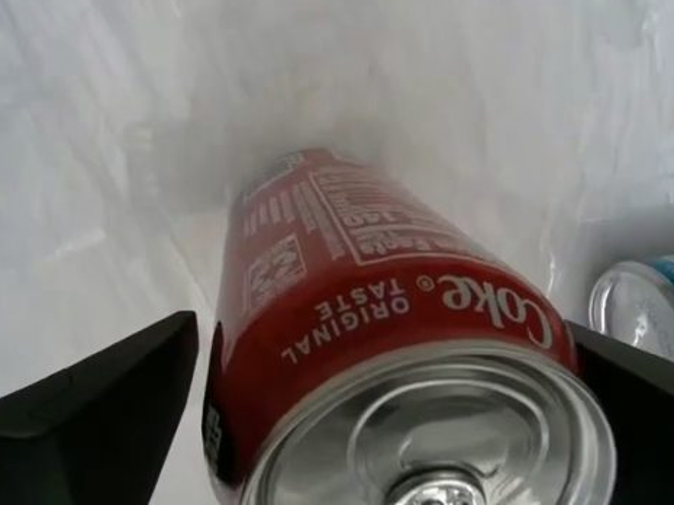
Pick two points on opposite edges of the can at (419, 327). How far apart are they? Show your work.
True size ~ 6.0 cm
Edges: (216, 327), (564, 327)
Apparent size = 564 - 216 = 348 px
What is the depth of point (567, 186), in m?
0.188
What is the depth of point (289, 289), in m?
0.076
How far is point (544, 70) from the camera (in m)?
0.170
